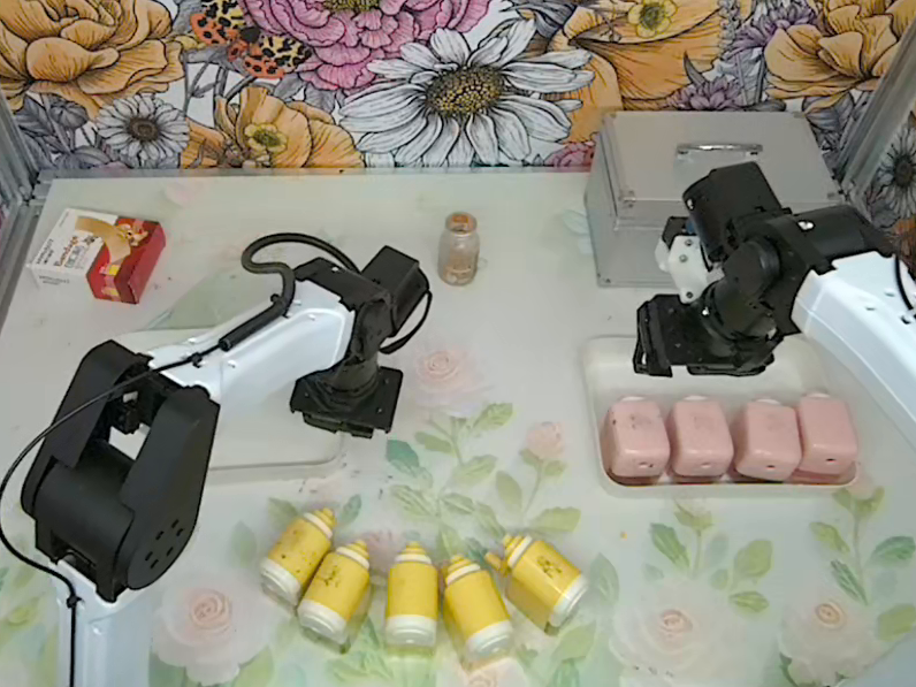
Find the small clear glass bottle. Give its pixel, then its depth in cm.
(459, 236), 105.5 cm
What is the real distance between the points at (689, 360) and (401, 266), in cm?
26.5
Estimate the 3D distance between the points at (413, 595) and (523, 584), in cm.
10.2
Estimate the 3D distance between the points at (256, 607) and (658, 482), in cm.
43.5
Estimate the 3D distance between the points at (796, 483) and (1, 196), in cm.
107.9
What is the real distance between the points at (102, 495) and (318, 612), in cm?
32.4
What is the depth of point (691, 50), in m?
1.121
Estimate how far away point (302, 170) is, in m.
1.275
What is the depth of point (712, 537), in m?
0.909
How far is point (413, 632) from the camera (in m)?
0.773
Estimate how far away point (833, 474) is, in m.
0.906
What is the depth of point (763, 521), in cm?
91.3
